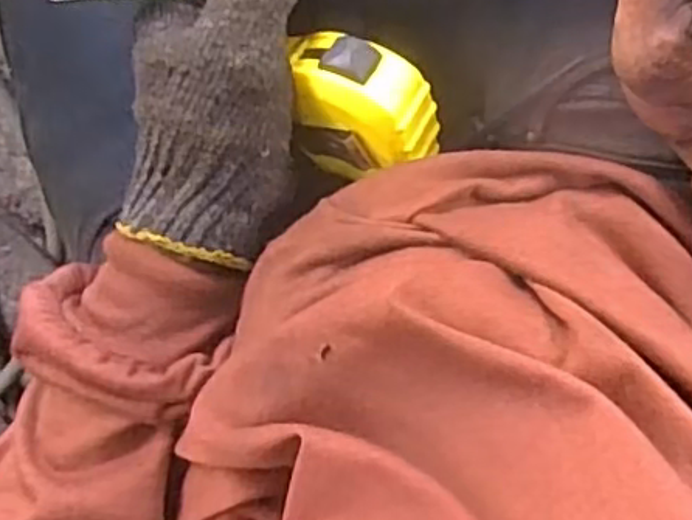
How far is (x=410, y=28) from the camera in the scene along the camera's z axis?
0.35m

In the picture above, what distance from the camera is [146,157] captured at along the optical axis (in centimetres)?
33.3

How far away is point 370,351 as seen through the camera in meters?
0.29

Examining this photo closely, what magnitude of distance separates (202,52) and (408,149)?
3.30 inches

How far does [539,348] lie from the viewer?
28.5 centimetres

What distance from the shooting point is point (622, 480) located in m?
0.26

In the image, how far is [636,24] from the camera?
10.77 inches

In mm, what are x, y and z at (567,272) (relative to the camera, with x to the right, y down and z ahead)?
(77, 4, 295)

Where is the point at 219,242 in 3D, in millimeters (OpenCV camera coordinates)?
(-45, -8, 330)

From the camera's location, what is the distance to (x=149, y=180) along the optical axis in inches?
13.04

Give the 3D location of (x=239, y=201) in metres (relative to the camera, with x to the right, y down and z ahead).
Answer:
(-0.038, -0.023, 0.329)

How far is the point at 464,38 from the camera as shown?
0.34 metres

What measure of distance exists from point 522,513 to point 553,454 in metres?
0.02

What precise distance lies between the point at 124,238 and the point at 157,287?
0.073 feet

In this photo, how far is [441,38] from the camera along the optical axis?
0.35 meters

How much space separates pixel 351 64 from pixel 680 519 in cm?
18.4
